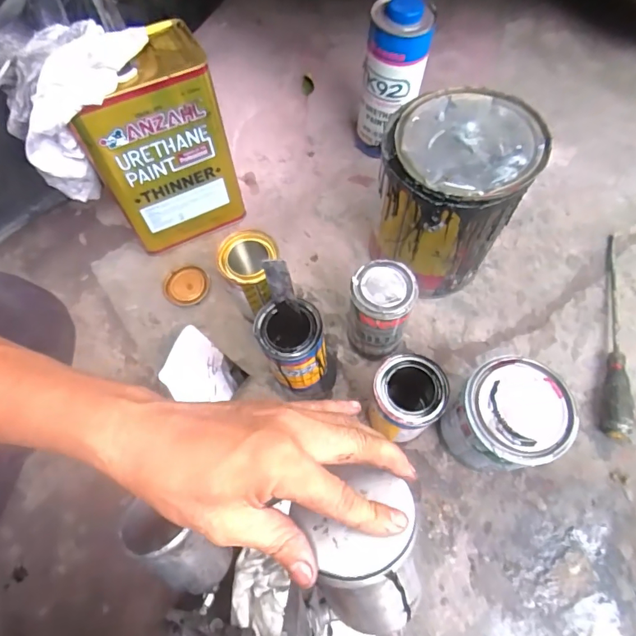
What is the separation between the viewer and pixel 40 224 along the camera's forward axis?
0.69 m

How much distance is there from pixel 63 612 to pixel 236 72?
85.9cm

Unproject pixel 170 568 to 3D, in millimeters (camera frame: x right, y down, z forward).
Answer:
(-137, 232, 406)

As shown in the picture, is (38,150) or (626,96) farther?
(626,96)

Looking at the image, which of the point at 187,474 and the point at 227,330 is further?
the point at 227,330

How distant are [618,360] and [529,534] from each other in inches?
9.66

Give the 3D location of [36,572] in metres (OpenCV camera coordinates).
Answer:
(-0.325, 0.294, 0.506)

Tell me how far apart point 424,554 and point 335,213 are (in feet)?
1.55

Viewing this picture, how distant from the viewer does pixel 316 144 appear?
750mm

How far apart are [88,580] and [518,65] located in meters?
1.01

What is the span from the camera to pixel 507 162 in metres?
0.45

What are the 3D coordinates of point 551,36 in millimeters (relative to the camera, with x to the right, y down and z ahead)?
(432, -523, 813)

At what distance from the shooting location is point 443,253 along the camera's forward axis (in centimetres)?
51.2

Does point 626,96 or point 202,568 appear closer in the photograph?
point 202,568

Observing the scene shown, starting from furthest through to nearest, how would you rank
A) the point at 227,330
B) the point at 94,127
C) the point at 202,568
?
the point at 227,330
the point at 94,127
the point at 202,568

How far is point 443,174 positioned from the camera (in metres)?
0.45

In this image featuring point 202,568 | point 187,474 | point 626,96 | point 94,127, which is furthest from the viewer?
point 626,96

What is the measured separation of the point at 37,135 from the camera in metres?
0.45

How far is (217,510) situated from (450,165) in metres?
0.39

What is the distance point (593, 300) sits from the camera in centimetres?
60.7

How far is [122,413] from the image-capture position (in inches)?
9.60

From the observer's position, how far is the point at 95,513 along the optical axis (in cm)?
52.4

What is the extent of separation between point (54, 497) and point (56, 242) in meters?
0.38
